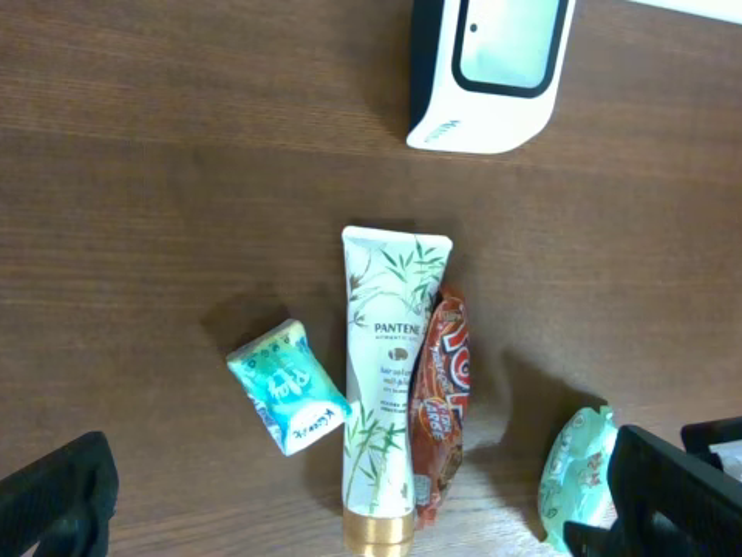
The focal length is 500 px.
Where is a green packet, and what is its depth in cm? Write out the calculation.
Pixel: (297, 399)
Endpoints: (260, 337), (319, 438)
Span in pixels = sqrt((319 - 260)^2 + (438 - 337)^2) = 117 px
Physical span: about 7.4 cm
Depth = focal length * physical span / span in pixels = 500 * 7.4 / 117 = 31.6 cm
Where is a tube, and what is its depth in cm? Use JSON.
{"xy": [393, 260], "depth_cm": 33.9}
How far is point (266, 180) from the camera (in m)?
0.339
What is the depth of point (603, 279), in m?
0.427
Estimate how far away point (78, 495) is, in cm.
8.5
